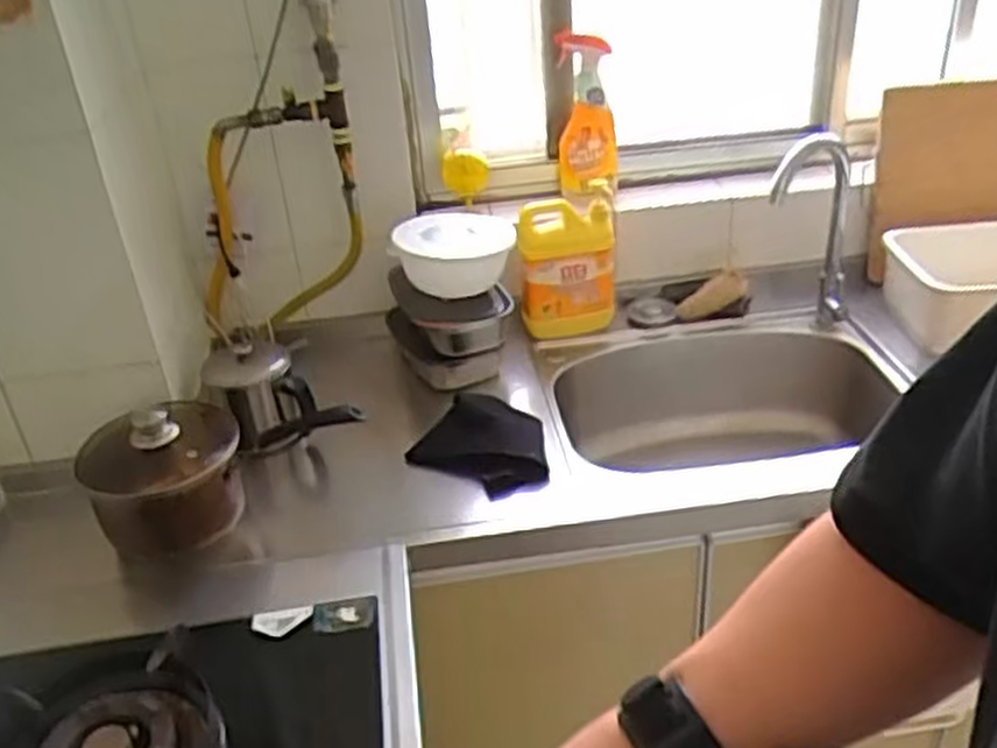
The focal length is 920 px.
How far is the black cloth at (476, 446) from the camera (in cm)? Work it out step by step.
Edge pixels: (428, 430), (547, 482)
Actual size ≈ 17.6 cm
Apparent size = √((547 - 428)² + (482 - 430)²) = 130 px
Distance = focal length · actual size / apparent size = 920 · 17.6 / 130 = 124.6 cm
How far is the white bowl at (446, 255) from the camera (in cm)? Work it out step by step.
Edge pixels: (389, 245), (515, 245)
Actual size ≈ 18.8 cm
Apparent size = 515 - 389 = 126 px
Distance = focal length · actual size / apparent size = 920 · 18.8 / 126 = 137.3 cm
